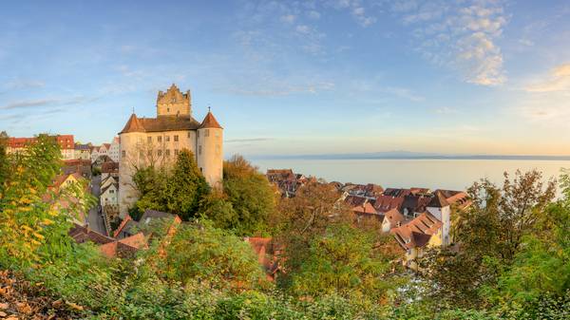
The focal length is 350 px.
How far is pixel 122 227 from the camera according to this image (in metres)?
33.1

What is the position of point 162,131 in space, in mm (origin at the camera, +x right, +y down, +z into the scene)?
(-14425, -3368, 41688)

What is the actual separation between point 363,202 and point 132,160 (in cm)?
3589

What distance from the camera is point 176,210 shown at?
3516 cm

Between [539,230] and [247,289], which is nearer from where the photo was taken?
[247,289]

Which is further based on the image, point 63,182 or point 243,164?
point 243,164

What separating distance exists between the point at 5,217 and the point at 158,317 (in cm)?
321

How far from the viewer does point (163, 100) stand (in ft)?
156

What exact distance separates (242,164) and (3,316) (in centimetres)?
4007

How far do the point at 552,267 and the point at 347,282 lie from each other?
5398 mm

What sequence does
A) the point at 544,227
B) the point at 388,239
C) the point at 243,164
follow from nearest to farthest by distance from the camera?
the point at 544,227 → the point at 388,239 → the point at 243,164

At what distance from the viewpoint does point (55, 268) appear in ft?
19.9

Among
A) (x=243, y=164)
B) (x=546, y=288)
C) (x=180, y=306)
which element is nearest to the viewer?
(x=180, y=306)

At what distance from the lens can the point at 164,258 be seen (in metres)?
10.4

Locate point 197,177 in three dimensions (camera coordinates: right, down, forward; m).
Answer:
(-9.05, 1.76, 36.34)

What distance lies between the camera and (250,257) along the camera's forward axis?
415 inches

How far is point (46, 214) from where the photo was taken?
6445 millimetres

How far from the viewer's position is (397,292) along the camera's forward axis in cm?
1036

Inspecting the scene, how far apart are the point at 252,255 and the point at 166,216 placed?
2235 cm

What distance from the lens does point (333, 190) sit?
31.0m

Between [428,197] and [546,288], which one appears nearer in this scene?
[546,288]

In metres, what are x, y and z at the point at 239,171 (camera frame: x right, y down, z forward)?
(-5.18, 1.31, 40.50)

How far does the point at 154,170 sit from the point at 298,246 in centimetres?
3001
